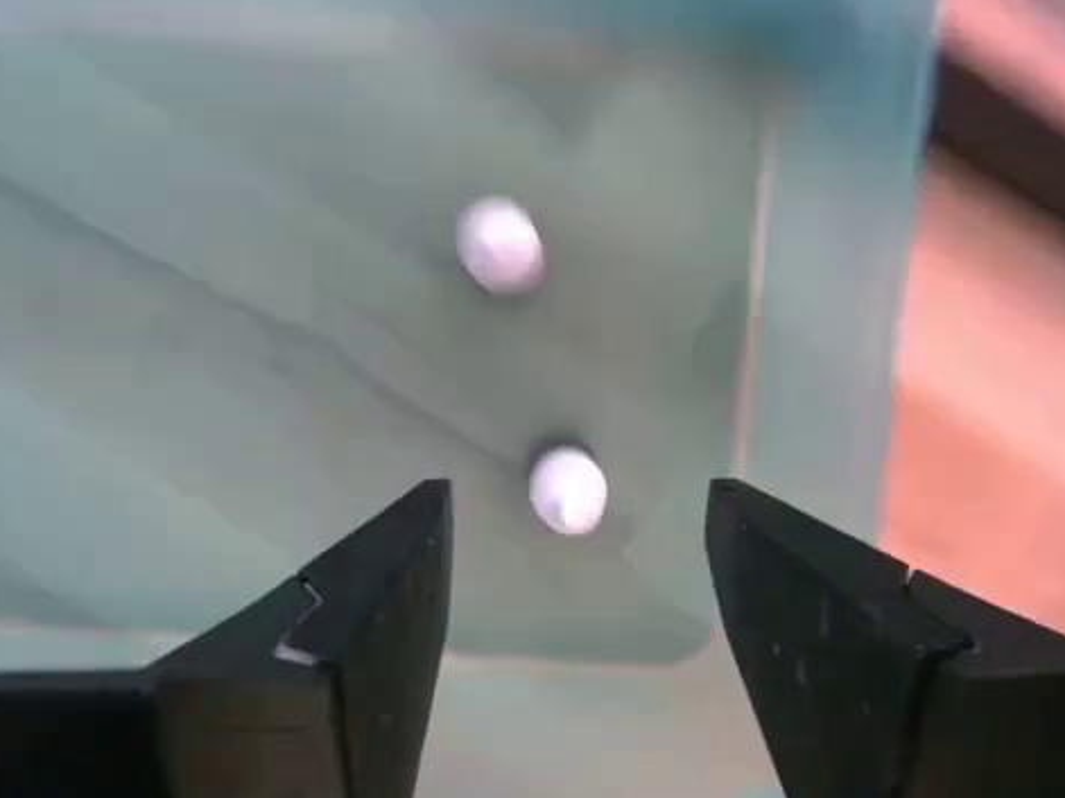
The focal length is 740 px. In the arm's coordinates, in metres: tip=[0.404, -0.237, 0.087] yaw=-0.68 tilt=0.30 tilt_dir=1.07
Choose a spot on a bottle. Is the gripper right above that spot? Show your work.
Bottle: pixel (564, 489)
Spot straight below the gripper: (586, 451)
Gap right in the image ≈ -0.005 m
Gap up in the image ≈ -0.008 m
Image right, in the arm's axes = (cos(yaw), sin(yaw)) = (cos(-0.68), sin(-0.68)) = (0.778, -0.629)
Image up, in the arm's axes = (-sin(yaw), cos(yaw)) = (0.629, 0.778)
Move = gap right · image right + gap up · image up = -0.005 · (0.778, -0.629) + (-0.008) · (0.629, 0.778) = (-0.009, -0.003) m
Goal = tip + move = (0.404, -0.237) + (-0.009, -0.003) = (0.395, -0.240) m
Distance to move = √((-0.009)² + (-0.003)²) = 0.009 m
Lined up (within 0.02 m)? 0.009 < 0.02, so yes
